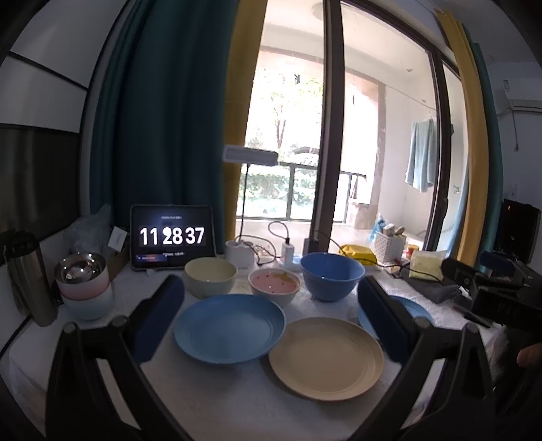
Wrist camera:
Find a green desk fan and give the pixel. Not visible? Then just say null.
null

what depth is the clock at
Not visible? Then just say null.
528mm

